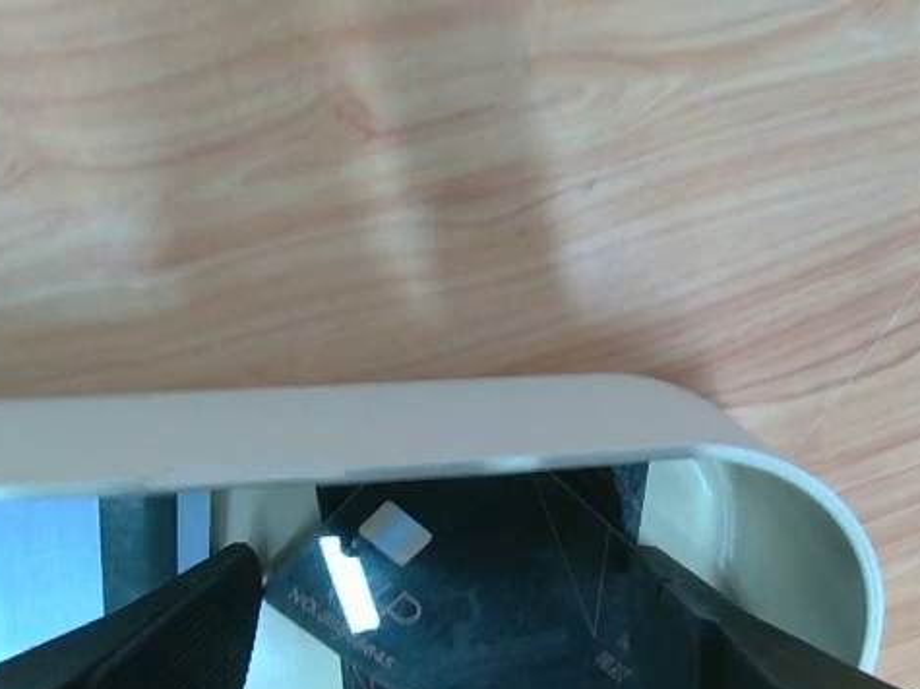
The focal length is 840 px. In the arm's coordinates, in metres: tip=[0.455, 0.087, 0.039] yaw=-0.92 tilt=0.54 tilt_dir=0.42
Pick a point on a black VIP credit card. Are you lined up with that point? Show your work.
Black VIP credit card: pixel (452, 581)
Going straight down, the gripper lands at: (438, 547)
Gap right in the image ≈ 0.003 m
Gap up in the image ≈ -0.007 m
Image right, in the arm's axes = (cos(yaw), sin(yaw)) = (cos(-0.92), sin(-0.92)) = (0.606, -0.796)
Image up, in the arm's axes = (-sin(yaw), cos(yaw)) = (0.796, 0.606)
Move = gap right · image right + gap up · image up = 0.003 · (0.606, -0.796) + (-0.007) · (0.796, 0.606) = (-0.004, -0.007) m
Target = tip + move = (0.455, 0.087) + (-0.004, -0.007) = (0.451, 0.080) m
Distance to move = √((-0.004)² + (-0.007)²) = 0.008 m
Lined up (within 0.02 m)? 0.008 < 0.02, so yes
